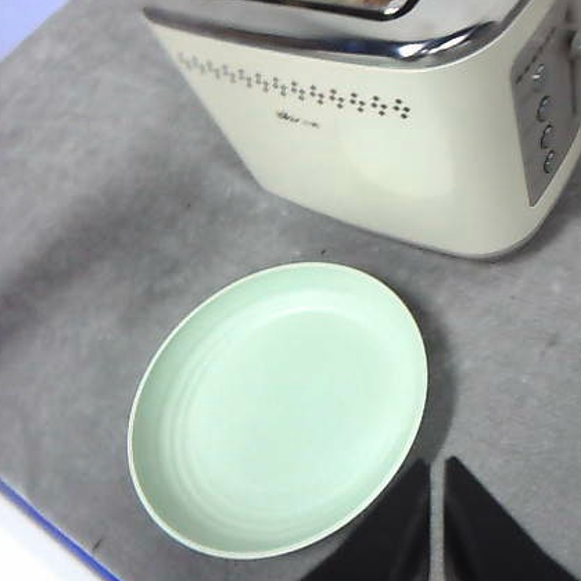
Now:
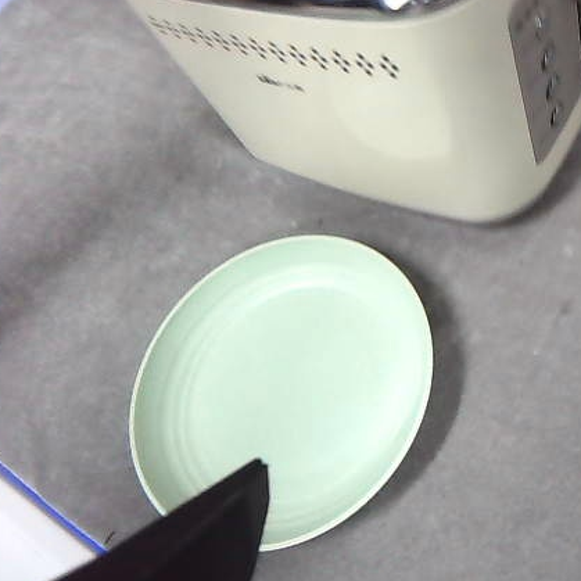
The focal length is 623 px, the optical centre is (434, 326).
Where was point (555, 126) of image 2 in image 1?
[547, 173]
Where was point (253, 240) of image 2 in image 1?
[256, 266]
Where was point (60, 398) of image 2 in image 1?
[57, 409]
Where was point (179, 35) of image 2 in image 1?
[204, 71]
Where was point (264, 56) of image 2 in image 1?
[284, 93]
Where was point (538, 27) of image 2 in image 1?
[536, 81]
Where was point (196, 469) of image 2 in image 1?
[191, 479]
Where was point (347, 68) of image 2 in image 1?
[362, 108]
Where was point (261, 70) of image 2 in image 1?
[280, 106]
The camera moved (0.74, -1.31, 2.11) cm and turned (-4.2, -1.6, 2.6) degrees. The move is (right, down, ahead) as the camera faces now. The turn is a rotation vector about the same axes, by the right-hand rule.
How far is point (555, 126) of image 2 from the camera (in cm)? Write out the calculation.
Match in image 1: (547, 173)
Lens distortion: small
With the camera's turn undone = (547, 173) rotated by (4.2, 1.6, -2.6) degrees = (559, 117)
Disparity in y = 117 - 126 = -9 px, too small to triangulate
Depth ≈ 36.4 cm
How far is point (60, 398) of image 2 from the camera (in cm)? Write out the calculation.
Match in image 1: (57, 409)
Lens distortion: small
With the camera's turn undone = (57, 409) rotated by (4.2, 1.6, -2.6) degrees = (86, 378)
Disparity in x = 86 - 60 = 26 px
Pixels from centre = 86 - 434 = -348 px
Depth = (focal length × move right - pixels from centre × move ahead) / disparity = (623 × 0.74 - (-348) × 2.11) / 26 = (461.02 - (-734.28)) / 26 = 1195.3 / 26 = 46.0 cm
